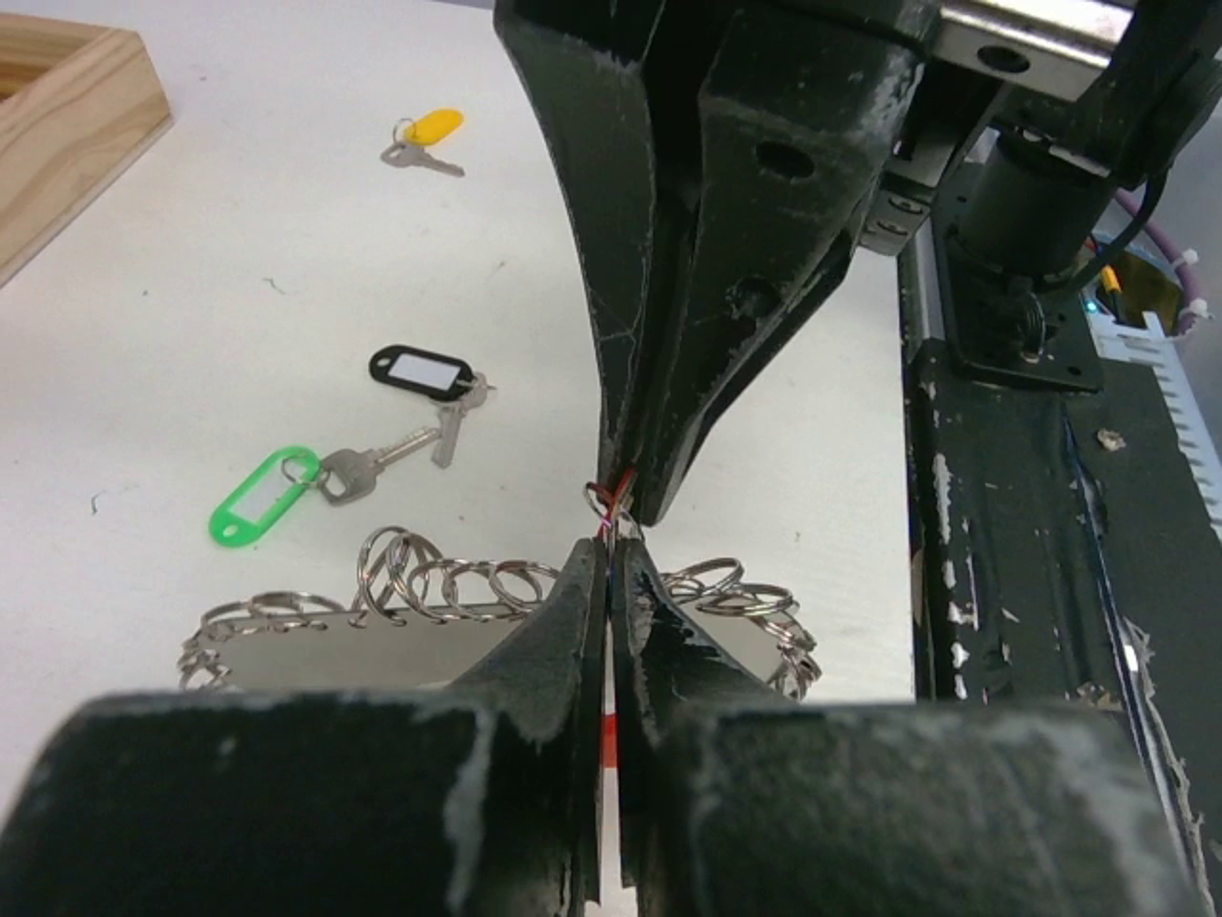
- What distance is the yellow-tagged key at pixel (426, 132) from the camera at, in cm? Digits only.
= 46.3
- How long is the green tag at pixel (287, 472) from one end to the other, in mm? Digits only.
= 48
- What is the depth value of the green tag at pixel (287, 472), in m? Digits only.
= 0.290
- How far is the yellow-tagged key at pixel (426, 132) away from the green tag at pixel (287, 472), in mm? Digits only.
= 271
